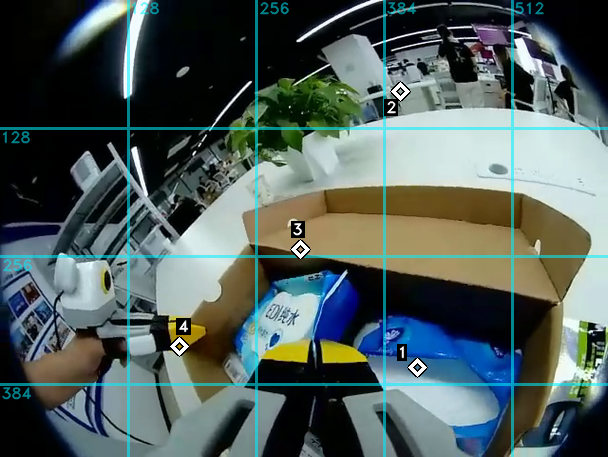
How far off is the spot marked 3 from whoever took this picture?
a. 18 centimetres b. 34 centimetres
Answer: a. 18 centimetres
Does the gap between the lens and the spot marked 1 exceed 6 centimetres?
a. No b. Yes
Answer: b. Yes
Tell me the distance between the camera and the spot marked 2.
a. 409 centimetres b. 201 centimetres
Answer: b. 201 centimetres
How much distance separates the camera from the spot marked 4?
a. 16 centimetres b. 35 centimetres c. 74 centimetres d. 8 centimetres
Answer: a. 16 centimetres
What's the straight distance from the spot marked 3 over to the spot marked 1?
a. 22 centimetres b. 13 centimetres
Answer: b. 13 centimetres
